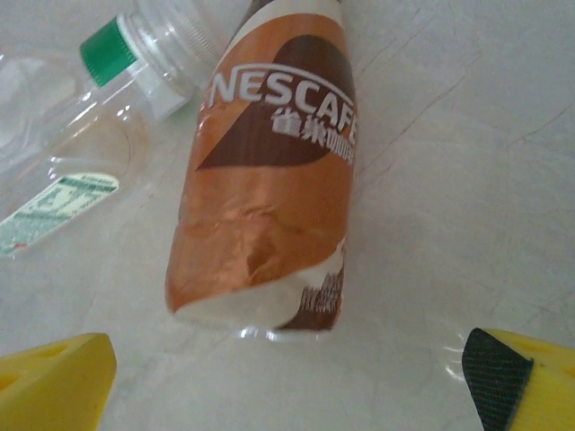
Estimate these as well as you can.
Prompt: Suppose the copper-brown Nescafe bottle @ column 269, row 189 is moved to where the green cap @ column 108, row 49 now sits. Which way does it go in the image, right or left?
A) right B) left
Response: B) left

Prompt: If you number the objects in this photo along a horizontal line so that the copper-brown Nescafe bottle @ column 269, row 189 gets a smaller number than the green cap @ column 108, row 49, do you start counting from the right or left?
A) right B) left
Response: A) right

